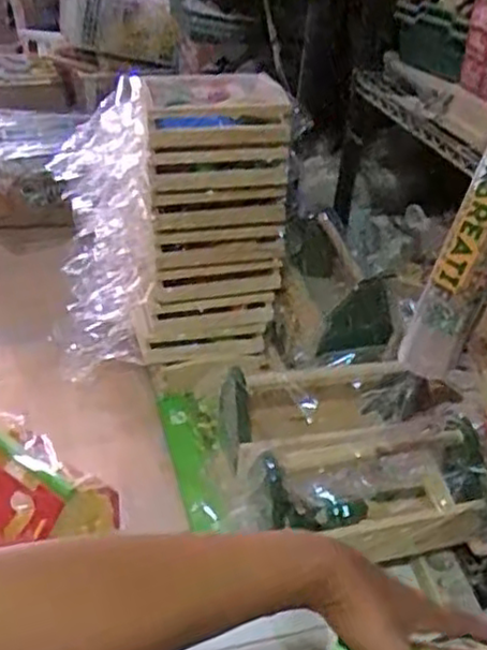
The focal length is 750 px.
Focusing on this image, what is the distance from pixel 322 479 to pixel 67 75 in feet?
5.151

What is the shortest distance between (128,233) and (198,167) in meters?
0.185

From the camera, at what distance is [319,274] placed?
4.519 feet

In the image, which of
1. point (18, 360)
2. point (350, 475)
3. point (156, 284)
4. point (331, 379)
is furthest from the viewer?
point (18, 360)

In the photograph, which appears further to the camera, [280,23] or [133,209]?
[280,23]

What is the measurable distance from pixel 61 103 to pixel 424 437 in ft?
5.263

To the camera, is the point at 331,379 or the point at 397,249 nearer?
the point at 331,379

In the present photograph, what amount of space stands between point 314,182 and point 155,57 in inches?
34.53

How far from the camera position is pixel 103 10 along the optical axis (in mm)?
2119

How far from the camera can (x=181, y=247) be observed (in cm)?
130.5

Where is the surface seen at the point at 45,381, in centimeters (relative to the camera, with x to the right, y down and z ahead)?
(-38.6, 11.0, 145.3)

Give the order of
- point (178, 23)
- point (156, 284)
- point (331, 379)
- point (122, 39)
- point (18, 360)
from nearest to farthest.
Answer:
1. point (331, 379)
2. point (156, 284)
3. point (18, 360)
4. point (178, 23)
5. point (122, 39)

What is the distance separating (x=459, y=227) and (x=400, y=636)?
38.3 centimetres

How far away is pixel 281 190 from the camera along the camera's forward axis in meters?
1.270

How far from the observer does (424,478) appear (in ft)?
3.437

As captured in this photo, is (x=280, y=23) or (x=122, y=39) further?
(x=122, y=39)

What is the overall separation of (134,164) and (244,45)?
0.735 m

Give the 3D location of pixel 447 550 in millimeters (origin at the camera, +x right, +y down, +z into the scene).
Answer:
(300, 332, 1114)

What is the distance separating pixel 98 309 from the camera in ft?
4.538

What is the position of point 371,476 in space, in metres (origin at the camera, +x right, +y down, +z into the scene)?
(0.177, 0.210, 1.043)

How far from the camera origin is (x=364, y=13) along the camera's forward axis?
4.631 feet

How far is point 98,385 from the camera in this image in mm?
1416

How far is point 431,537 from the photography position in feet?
3.453
